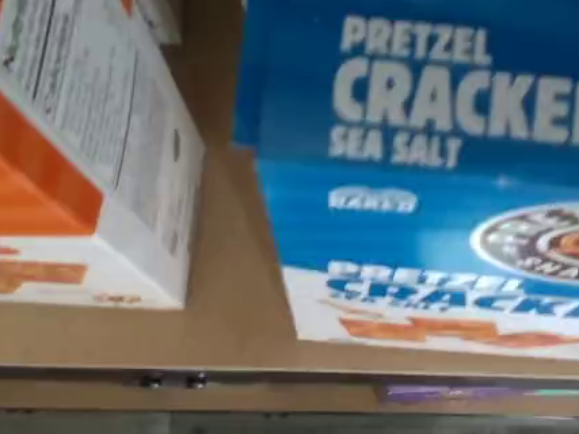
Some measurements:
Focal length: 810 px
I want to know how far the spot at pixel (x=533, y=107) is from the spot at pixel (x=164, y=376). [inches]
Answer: 10.3 inches
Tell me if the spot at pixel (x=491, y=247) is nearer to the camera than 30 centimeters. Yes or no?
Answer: Yes
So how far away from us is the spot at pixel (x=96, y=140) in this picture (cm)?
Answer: 20.8 centimeters
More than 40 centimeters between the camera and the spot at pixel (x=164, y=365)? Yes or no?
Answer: No
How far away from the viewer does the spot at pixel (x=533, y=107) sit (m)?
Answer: 0.132 meters
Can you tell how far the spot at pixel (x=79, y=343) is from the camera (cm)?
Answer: 34.1 centimeters
